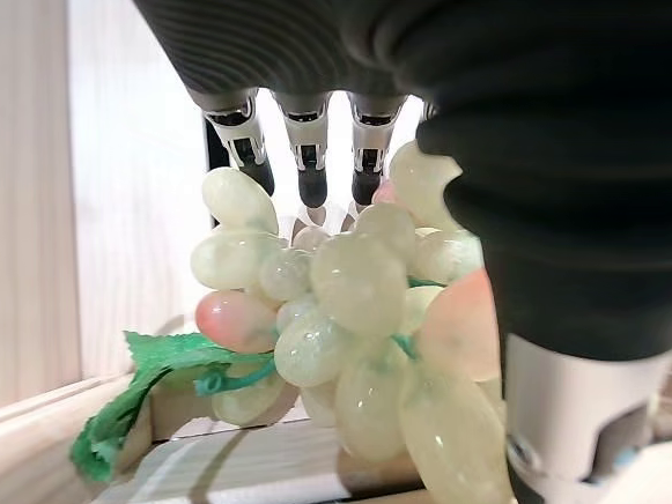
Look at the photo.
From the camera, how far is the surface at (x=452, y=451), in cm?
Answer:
Around 7.6 cm
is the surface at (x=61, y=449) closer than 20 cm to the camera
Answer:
Yes
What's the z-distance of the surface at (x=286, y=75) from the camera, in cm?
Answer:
Around 8.3 cm
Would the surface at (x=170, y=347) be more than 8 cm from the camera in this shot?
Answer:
Yes
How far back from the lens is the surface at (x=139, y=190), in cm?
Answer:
Around 17.0 cm
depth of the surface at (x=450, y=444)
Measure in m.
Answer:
Around 0.077 m
